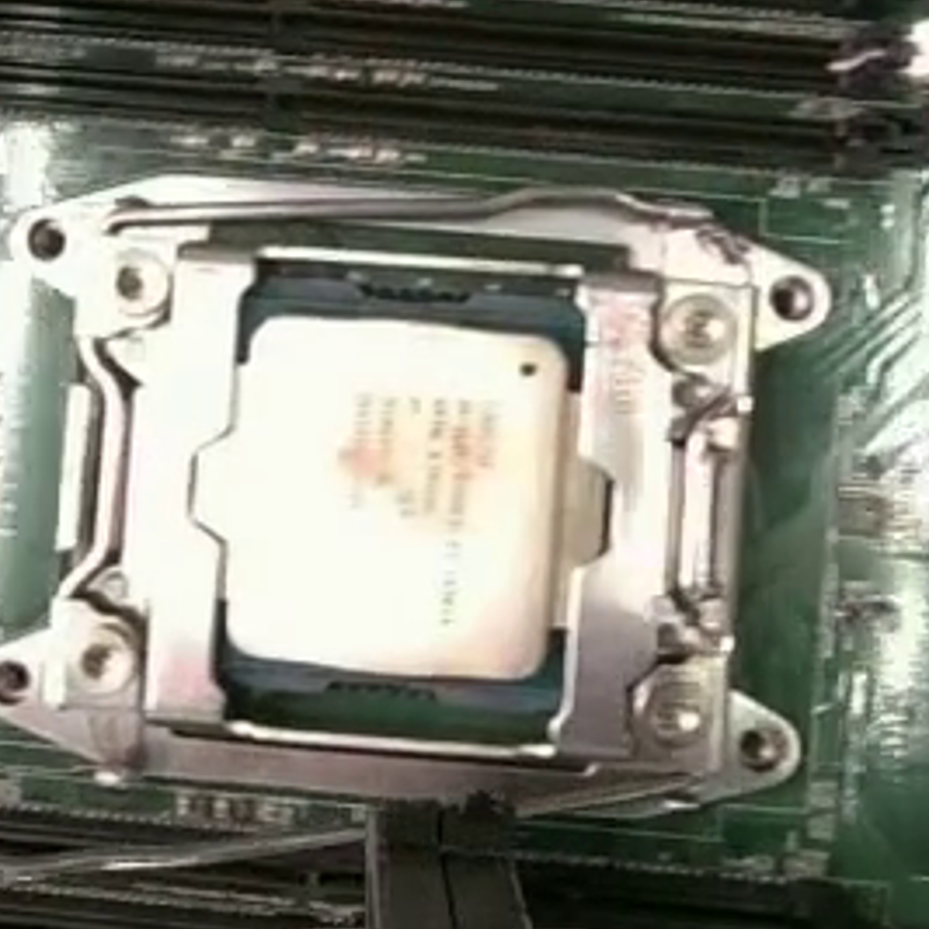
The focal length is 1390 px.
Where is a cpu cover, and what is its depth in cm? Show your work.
Pixel: (137, 474)
Edge pixels: (69, 469), (740, 511)
Apparent size = sqrt((740 - 69)^2 + (511 - 469)^2) = 672 px
True size: about 8.2 cm
Depth = focal length * true size / apparent size = 1390 * 8.2 / 672 = 17.0 cm
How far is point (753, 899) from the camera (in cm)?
16.5
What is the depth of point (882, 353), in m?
0.172
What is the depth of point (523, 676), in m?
0.165
